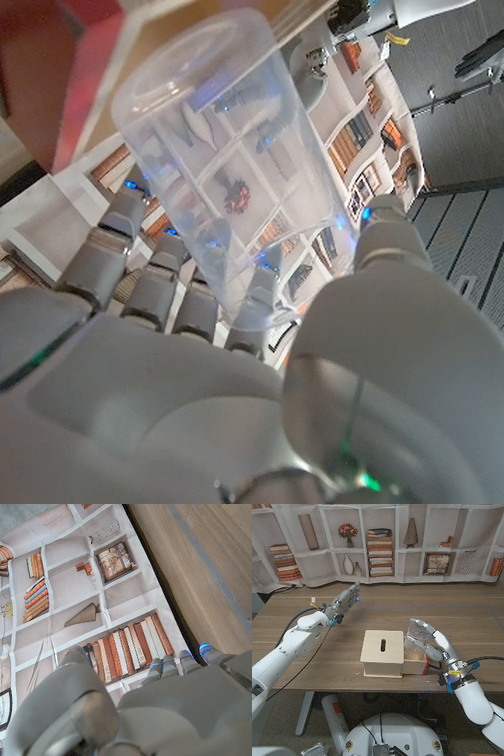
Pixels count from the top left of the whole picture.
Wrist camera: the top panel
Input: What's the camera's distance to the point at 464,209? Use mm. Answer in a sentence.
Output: Seen from the camera, the point at 464,209 lies at a depth of 2019 mm.
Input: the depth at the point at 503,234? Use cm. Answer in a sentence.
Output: In camera coordinates, the point at 503,234 has a depth of 172.0 cm.
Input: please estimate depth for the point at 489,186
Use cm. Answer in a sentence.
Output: In this image, the depth of the point at 489,186 is roughly 200.2 cm.
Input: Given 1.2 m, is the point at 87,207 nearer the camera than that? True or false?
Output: true
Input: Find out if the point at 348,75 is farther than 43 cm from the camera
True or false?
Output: true
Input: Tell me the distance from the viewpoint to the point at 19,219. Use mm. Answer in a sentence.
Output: From the viewpoint of this photo, the point at 19,219 is 531 mm away.
